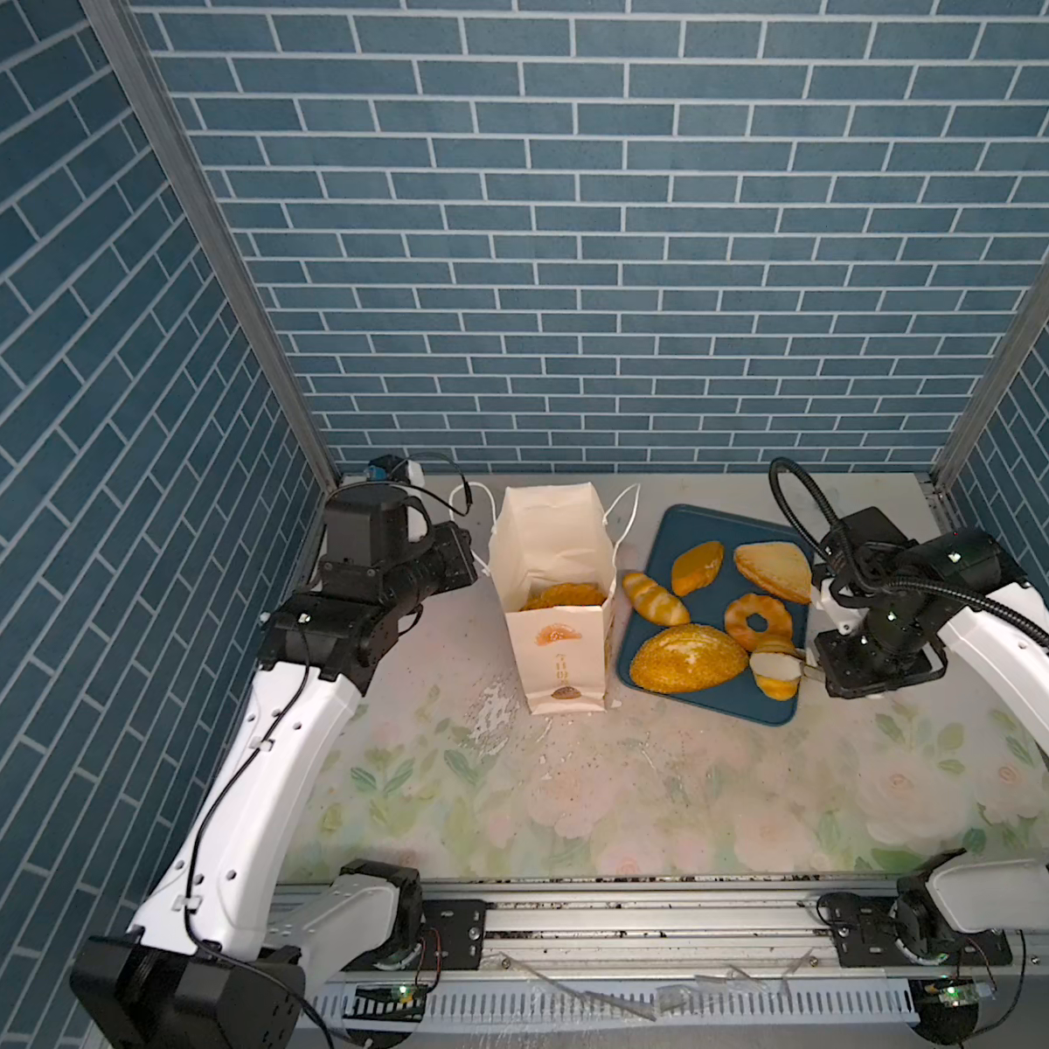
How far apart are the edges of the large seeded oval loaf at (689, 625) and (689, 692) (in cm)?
9.6
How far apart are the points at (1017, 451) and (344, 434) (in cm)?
118.7
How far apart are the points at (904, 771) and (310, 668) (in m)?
0.78
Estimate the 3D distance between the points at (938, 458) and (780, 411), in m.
0.36
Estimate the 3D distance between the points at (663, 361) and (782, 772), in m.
0.67
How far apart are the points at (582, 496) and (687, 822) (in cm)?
45.2
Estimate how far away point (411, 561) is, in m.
0.61
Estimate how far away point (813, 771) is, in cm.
88.7
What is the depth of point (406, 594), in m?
0.58
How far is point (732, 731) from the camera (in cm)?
92.2
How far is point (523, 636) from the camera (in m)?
0.78
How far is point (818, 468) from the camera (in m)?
1.28
